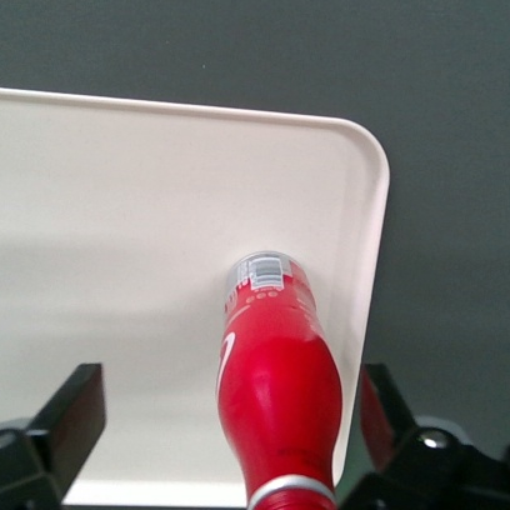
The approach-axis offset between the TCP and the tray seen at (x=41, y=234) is thirteen centimetres.
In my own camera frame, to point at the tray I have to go up.
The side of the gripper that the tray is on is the left.
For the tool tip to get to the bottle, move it two centimetres to the right, one centimetre down and zero centimetres forward.
